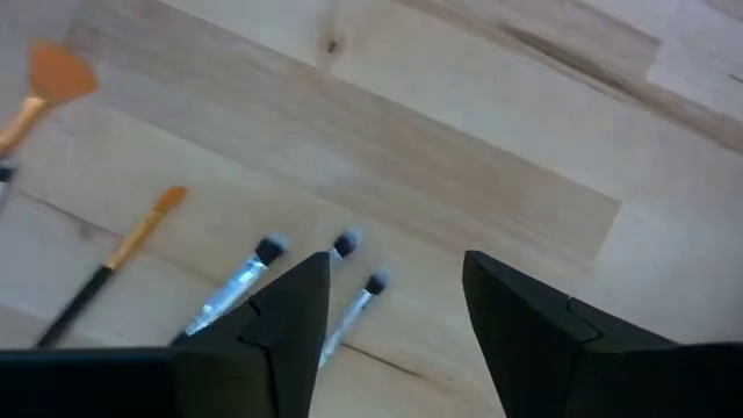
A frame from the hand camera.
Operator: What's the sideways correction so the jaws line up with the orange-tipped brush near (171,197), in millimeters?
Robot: 87 mm left or so.
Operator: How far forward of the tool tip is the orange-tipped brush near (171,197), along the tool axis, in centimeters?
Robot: About 4 cm along the axis.
